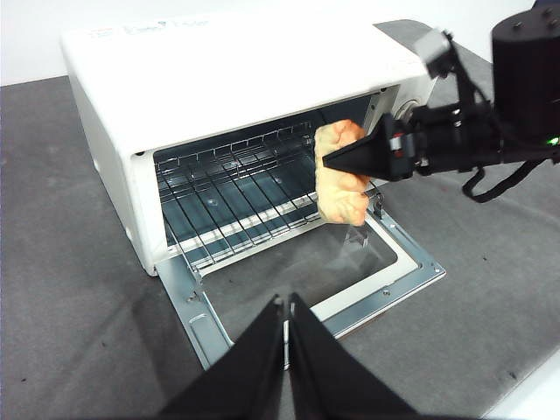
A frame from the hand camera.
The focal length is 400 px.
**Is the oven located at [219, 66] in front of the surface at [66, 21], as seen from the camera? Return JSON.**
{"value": true}

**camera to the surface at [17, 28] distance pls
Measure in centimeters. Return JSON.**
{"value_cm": 61.0}

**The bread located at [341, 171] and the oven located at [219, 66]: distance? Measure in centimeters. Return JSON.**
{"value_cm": 16.1}

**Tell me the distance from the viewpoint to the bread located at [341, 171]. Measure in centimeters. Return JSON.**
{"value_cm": 40.4}

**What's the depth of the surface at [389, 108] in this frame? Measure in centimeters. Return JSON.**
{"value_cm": 45.1}

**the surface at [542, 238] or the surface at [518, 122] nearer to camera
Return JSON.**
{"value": "surface at [518, 122]"}

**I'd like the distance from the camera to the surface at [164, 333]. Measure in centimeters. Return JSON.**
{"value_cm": 41.4}

